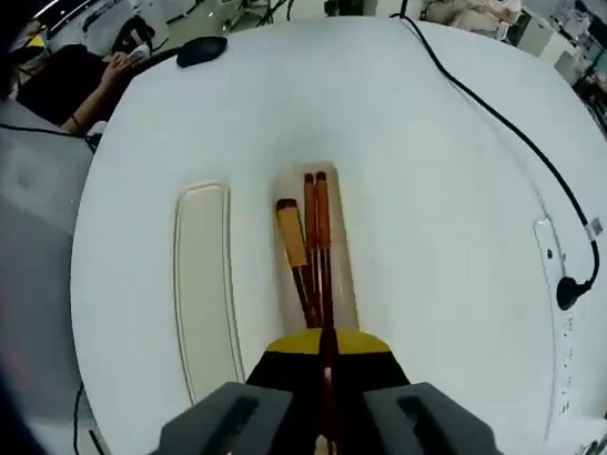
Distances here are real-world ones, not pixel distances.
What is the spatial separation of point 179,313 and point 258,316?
0.07 metres

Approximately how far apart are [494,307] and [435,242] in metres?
0.08

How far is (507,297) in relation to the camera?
0.14 meters

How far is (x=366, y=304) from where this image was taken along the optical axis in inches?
6.16

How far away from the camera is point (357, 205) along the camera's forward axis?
181 millimetres

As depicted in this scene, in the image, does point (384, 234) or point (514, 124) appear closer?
point (384, 234)

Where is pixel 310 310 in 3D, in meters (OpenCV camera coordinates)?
(0.004, 0.056, 0.151)

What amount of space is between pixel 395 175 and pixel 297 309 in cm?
13.4

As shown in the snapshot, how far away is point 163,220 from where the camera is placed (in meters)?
0.20

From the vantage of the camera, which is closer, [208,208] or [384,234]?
[384,234]

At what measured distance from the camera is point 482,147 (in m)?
0.19

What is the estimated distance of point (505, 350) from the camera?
123mm

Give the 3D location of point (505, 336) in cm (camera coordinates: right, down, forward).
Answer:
(16.9, 9.6, 12.8)

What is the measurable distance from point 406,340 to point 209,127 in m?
0.28

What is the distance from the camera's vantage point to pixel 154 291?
0.18 m

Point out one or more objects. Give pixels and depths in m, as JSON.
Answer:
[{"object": "spoon", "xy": [291, 241], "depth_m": 0.168}, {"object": "case", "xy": [339, 203], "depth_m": 0.182}, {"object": "chopsticks", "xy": [322, 225], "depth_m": 0.169}, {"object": "lid", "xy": [203, 281], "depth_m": 0.174}]

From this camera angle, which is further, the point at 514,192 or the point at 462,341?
the point at 514,192

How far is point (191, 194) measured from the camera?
0.20 m
